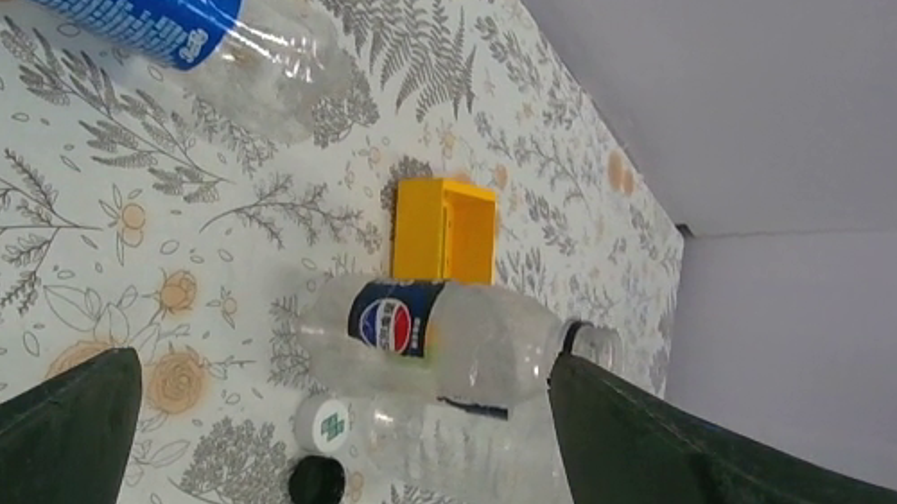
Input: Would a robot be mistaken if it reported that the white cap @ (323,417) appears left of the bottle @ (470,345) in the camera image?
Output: No.
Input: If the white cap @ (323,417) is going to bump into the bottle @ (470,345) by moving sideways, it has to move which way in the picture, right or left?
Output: Right.
